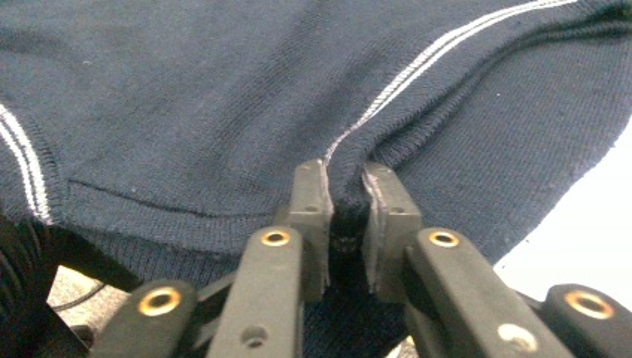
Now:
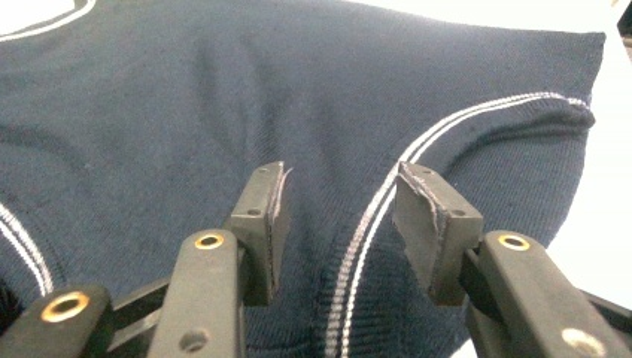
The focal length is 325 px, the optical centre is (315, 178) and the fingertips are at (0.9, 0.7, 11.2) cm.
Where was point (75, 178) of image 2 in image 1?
[72, 76]
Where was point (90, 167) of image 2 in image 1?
[88, 63]
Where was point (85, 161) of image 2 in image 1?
[83, 58]
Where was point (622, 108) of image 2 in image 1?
out of view
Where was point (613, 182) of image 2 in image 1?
out of view
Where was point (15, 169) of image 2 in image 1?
[12, 71]
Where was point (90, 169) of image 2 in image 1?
[88, 64]
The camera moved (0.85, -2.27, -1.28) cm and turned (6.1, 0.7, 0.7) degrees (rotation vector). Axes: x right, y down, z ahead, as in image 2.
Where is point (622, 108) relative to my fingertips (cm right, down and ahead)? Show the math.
Same point in image 1: out of view, so can't triangulate
Depth ≈ 20.5 cm
Right of the camera ≈ 19.5 cm
Down from the camera ≈ -4.5 cm
From the fingertips = (right, down, depth) - fingertips = (19.5, -4.5, 20.5) - (0.9, 0.7, 11.2) = (18.6, -5.2, 9.3) cm
Would closing now pinch that exact spot? no
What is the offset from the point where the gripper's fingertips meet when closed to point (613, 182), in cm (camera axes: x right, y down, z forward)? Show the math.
Same point in image 1: out of view, so can't triangulate
Depth ≈ 16.5 cm
Right of the camera ≈ 15.3 cm
Down from the camera ≈ 0.2 cm
From the fingertips = (right, down, depth) - fingertips = (15.3, 0.2, 16.5) - (0.9, 0.7, 11.2) = (14.4, -0.5, 5.3) cm
Would closing now pinch that exact spot? no
